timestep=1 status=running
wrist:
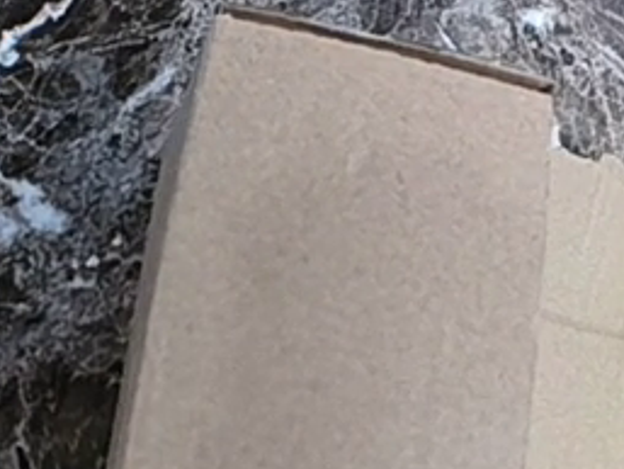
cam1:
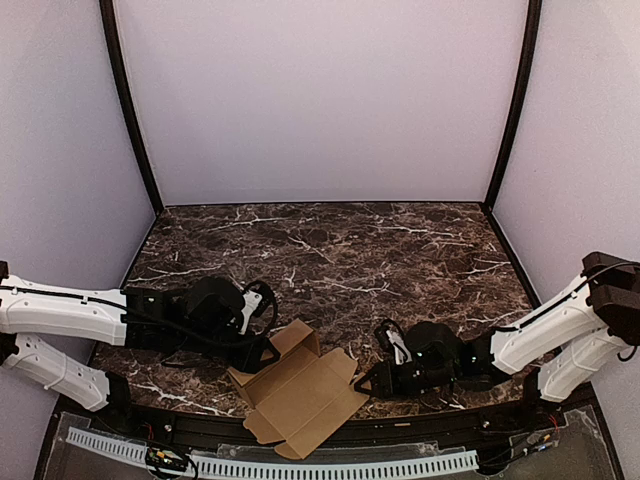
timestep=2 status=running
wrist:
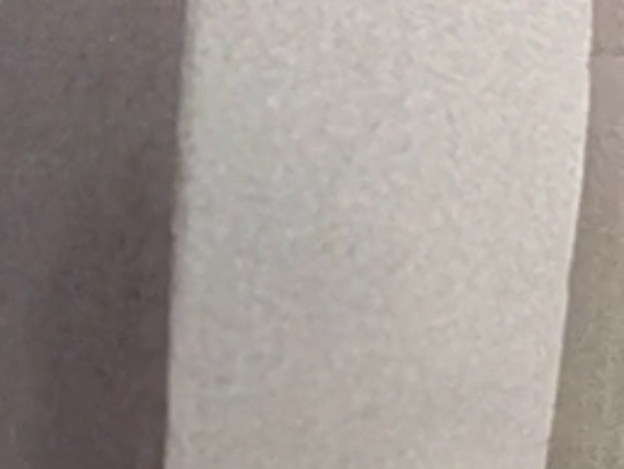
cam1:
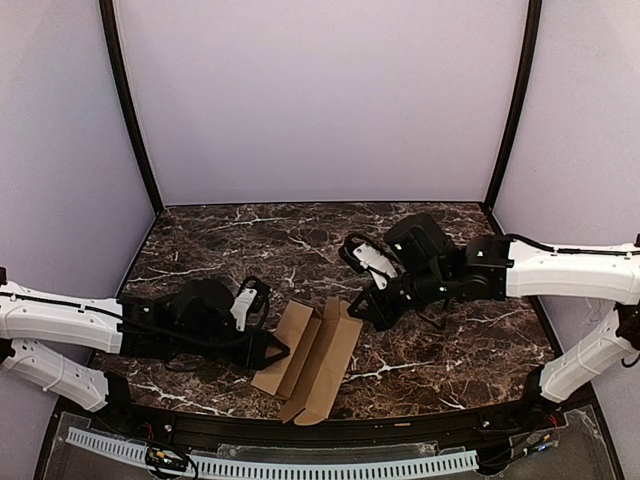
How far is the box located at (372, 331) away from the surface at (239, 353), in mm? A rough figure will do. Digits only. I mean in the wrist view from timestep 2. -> 14
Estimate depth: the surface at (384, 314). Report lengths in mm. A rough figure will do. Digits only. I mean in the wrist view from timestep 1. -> 101
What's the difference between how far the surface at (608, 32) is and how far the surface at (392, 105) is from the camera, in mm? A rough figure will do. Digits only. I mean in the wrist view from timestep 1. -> 152
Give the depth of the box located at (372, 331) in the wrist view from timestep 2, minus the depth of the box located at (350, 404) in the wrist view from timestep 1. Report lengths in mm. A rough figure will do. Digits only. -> -22
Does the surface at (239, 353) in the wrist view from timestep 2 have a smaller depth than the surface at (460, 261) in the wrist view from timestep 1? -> yes
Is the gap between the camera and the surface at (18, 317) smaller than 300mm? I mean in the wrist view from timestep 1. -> yes
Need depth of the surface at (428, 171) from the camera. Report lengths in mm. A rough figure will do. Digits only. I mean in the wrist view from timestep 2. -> 77
